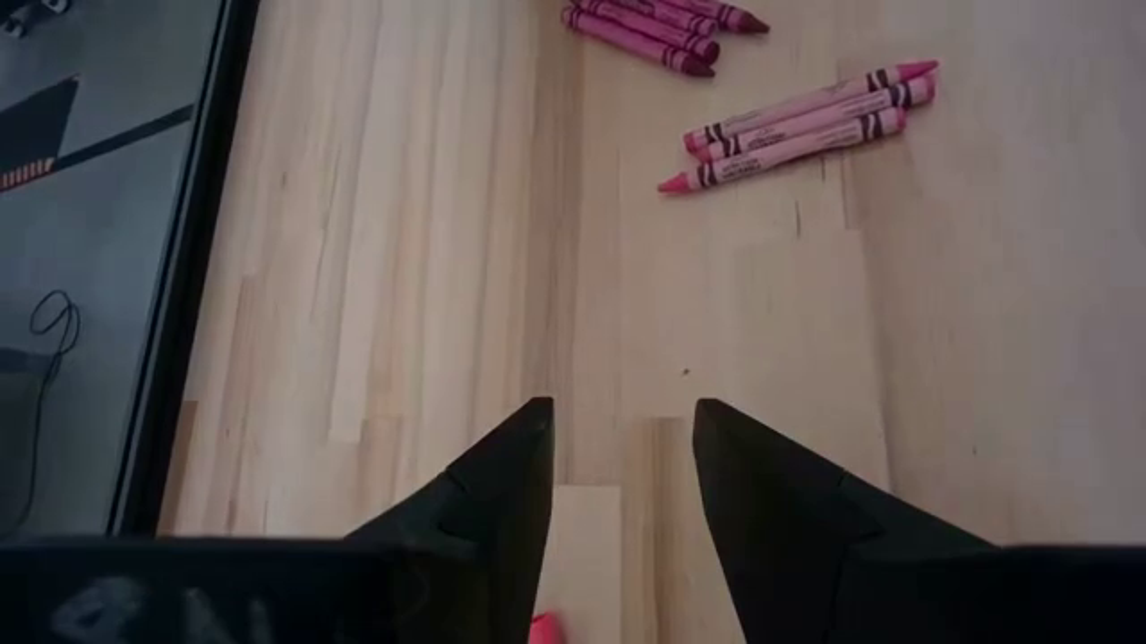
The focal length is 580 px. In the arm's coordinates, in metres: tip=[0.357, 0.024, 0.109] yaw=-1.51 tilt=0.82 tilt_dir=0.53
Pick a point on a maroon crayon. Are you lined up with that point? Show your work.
Maroon crayon: pixel (674, 36)
Spot straight below the gripper: (745, 482)
Gap right in the picture ≈ -0.006 m
Gap up in the picture ≈ 0.190 m
Picture right, in the arm's axes = (cos(yaw), sin(yaw)) = (cos(-1.51), sin(-1.51)) = (0.061, -0.998)
Picture up, in the arm's axes = (-sin(yaw), cos(yaw)) = (0.998, 0.061)
Move = gap right * picture right + gap up * picture up = -0.006 * (0.061, -0.998) + 0.190 * (0.998, 0.061) = (0.189, 0.018) m
New position = tip + move = (0.357, 0.024) + (0.189, 0.018) = (0.546, 0.042) m
Length of the move = sqrt(0.189^2 + 0.018^2) = 0.190 m
Lined up (within 0.02 m)? 0.190 >= 0.02, so no
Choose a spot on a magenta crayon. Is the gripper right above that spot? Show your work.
Magenta crayon: pixel (881, 124)
Spot straight below the gripper: (745, 482)
Gap right in the picture ≈ 0.064 m
Gap up in the picture ≈ 0.120 m
Picture right, in the arm's axes = (cos(yaw), sin(yaw)) = (cos(-1.51), sin(-1.51)) = (0.061, -0.998)
Picture up, in the arm's axes = (-sin(yaw), cos(yaw)) = (0.998, 0.061)
Move = gap right * picture right + gap up * picture up = 0.064 * (0.061, -0.998) + 0.120 * (0.998, 0.061) = (0.124, -0.057) m
New position = tip + move = (0.357, 0.024) + (0.124, -0.057) = (0.481, -0.033) m
Length of the move = sqrt(0.124^2 + (-0.057)^2) = 0.136 m
Lined up (within 0.02 m)? 0.136 >= 0.02, so no
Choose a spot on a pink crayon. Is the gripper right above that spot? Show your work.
Pink crayon: pixel (908, 95)
Spot straight below the gripper: (745, 482)
Gap right in the picture ≈ 0.075 m
Gap up in the picture ≈ 0.129 m
Picture right, in the arm's axes = (cos(yaw), sin(yaw)) = (cos(-1.51), sin(-1.51)) = (0.061, -0.998)
Picture up, in the arm's axes = (-sin(yaw), cos(yaw)) = (0.998, 0.061)
Move = gap right * picture right + gap up * picture up = 0.075 * (0.061, -0.998) + 0.129 * (0.998, 0.061) = (0.133, -0.067) m
New position = tip + move = (0.357, 0.024) + (0.133, -0.067) = (0.490, -0.043) m
Length of the move = sqrt(0.133^2 + (-0.067)^2) = 0.149 m
Lined up (within 0.02 m)? 0.149 >= 0.02, so no
